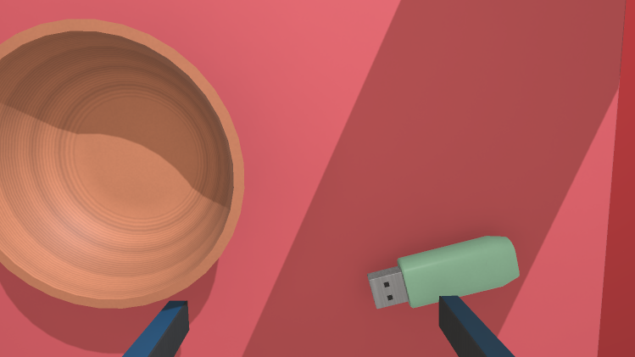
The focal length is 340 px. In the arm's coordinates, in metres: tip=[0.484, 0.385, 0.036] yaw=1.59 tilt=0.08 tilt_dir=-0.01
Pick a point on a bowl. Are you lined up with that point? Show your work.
Bowl: at (97, 164)
Going straight down, the gripper lands at: (312, 287)
Offset right in the picture ~ -0.073 m
Offset up in the picture ~ 0.050 m
Picture right, in the arm's axes = (cos(yaw), sin(yaw)) = (cos(1.59), sin(1.59)) = (-0.019, 1.000)
Picture up, in the arm's axes = (-sin(yaw), cos(yaw)) = (-1.000, -0.019)
Move = offset right * picture right + offset up * picture up = -0.073 * (-0.019, 1.000) + 0.050 * (-1.000, -0.019) = (-0.049, -0.074) m
Target = tip + move = (0.484, 0.385) + (-0.049, -0.074) = (0.435, 0.311) m
Distance to move = sqrt((-0.049)**2 + (-0.074)**2) = 0.089 m
Lined up (within 0.02 m)? 0.089 >= 0.02, so no
